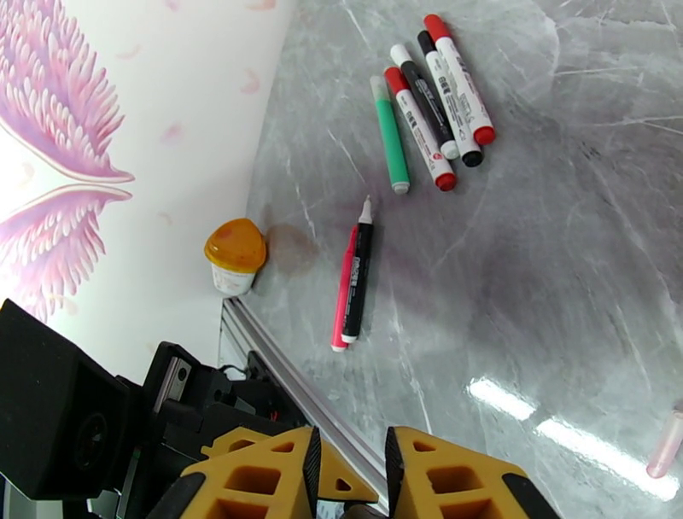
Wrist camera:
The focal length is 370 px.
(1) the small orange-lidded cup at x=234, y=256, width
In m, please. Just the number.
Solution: 0.090
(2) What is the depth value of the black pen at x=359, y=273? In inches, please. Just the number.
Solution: 13.1
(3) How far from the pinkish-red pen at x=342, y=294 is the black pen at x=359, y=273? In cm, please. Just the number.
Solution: 2.9
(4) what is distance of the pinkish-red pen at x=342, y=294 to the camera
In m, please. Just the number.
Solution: 0.345
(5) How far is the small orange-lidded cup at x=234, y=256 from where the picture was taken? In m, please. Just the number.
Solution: 0.515
